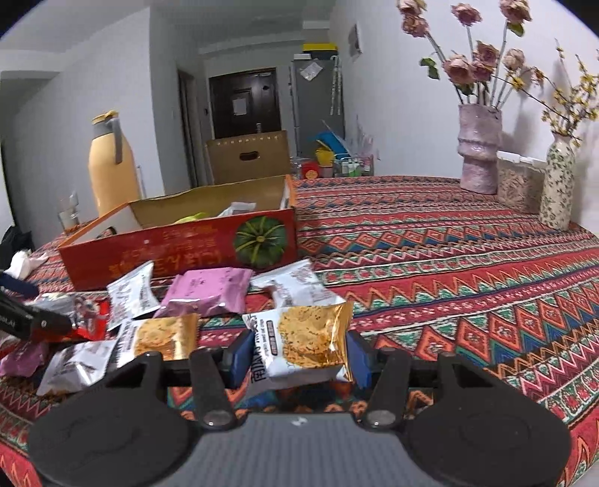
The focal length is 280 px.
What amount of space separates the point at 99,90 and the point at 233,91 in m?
2.57

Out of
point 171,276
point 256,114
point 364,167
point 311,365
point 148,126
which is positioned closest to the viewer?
point 311,365

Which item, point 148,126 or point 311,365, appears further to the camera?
point 148,126

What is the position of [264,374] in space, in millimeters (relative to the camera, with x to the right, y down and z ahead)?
(-17, 48, 123)

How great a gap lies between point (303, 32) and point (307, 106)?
4.827 feet

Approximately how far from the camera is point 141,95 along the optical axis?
2107mm

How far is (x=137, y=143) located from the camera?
92.53 inches

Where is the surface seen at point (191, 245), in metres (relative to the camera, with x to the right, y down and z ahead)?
(-0.118, -0.027, 0.285)

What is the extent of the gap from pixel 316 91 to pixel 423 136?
2.06 m

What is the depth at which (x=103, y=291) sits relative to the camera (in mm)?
302

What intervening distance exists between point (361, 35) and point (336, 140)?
3.699 feet

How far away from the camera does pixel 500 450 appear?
3.6cm

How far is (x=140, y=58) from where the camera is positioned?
1892 millimetres

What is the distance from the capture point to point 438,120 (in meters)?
0.96

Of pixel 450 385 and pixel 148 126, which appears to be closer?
pixel 450 385

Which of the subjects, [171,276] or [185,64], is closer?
[171,276]

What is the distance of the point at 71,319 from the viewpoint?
0.650 feet

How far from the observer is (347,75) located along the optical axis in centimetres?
226.7

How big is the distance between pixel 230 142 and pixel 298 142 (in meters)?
1.92

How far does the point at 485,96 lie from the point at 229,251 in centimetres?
70.2

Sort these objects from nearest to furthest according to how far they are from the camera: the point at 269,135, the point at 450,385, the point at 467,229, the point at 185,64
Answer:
the point at 450,385 < the point at 467,229 < the point at 269,135 < the point at 185,64

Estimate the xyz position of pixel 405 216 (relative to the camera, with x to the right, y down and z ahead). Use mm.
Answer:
(178, -92, 446)

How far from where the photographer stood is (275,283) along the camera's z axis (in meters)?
0.25
